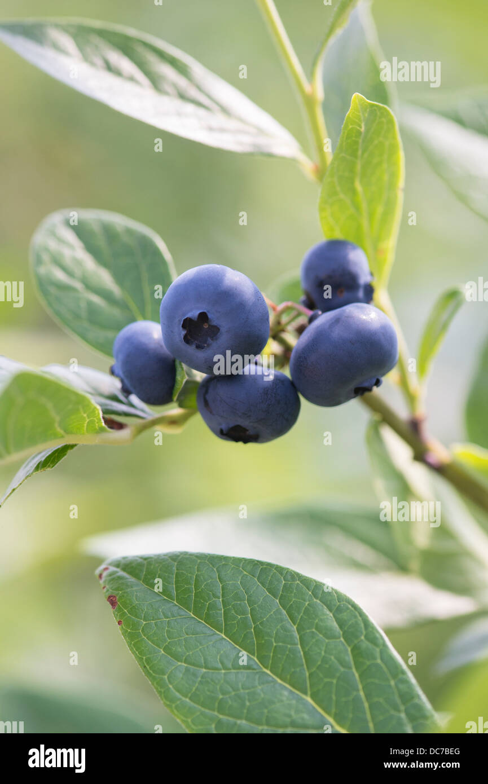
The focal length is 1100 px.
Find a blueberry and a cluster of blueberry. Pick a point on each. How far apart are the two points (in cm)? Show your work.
Blueberry: at (213, 317), depth ≈ 13.9 cm
Cluster of blueberry: at (243, 334), depth ≈ 14.0 cm
Gap across the image ≈ 0.4 cm
Depth gap = 14.0 - 13.9 = 0.1 cm
Straight-line distance = sqrt(gap across the image^2 + depth gap^2) = sqrt(0.4^2 + 0.1^2) = 0.4 cm
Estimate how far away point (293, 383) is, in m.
0.148
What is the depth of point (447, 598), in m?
0.207
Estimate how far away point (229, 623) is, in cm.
14.6
